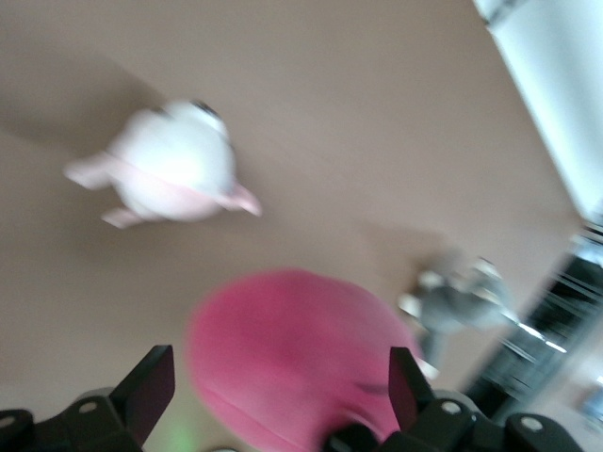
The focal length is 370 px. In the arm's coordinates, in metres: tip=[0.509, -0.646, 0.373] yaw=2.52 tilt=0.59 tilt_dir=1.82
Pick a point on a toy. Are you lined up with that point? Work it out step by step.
Toy: pixel (292, 358)
Where the gripper would land: (185, 207)
Gap right in the picture: about 0.014 m
Gap up in the picture: about -0.018 m
Picture right, in the arm's axes = (cos(yaw), sin(yaw)) = (cos(2.52), sin(2.52)) = (-0.813, 0.582)
Picture up, in the arm's axes = (-sin(yaw), cos(yaw)) = (-0.582, -0.813)
Move = gap right * picture right + gap up * picture up = 0.014 * (-0.813, 0.582) + (-0.018) * (-0.582, -0.813) = (-0.001, 0.023) m
Goal = tip + move = (0.509, -0.646) + (-0.001, 0.023) = (0.508, -0.623) m
Length of the move = sqrt((-0.001)^2 + 0.023^2) = 0.023 m
Lined up (within 0.02 m)? 0.023 >= 0.02, so no
